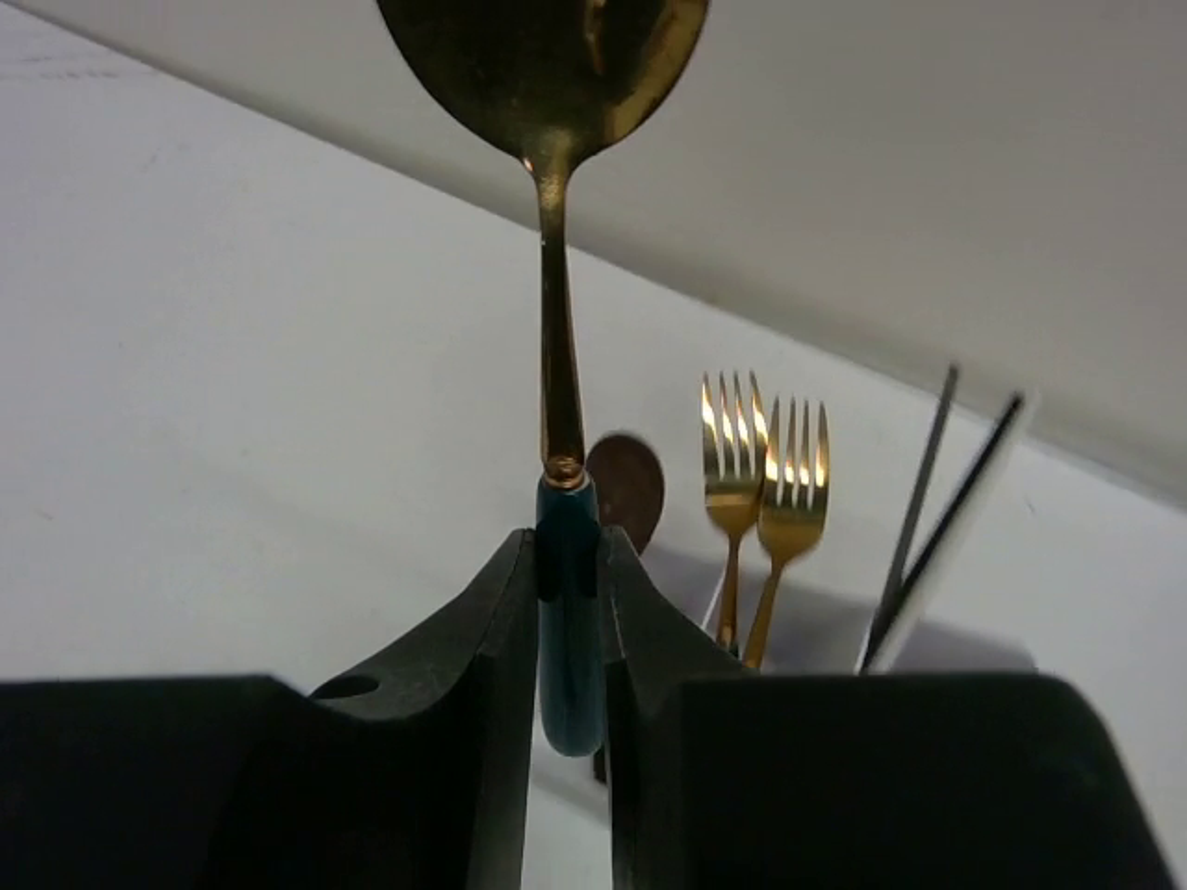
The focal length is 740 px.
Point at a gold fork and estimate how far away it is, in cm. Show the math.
Location: (792, 510)
Opposite edges: (760, 532), (819, 539)
Apparent size = √((819 − 760)² + (539 − 532)²) = 59 px
True size ≈ 2.1 cm
Distance from the camera = focal length × true size ÷ apparent size = 740 × 2.1 ÷ 59 = 26.3 cm
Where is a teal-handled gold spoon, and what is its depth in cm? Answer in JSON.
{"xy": [553, 78], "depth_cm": 10.3}
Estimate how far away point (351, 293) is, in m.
0.423
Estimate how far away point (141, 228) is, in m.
0.433
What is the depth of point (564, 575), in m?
0.135
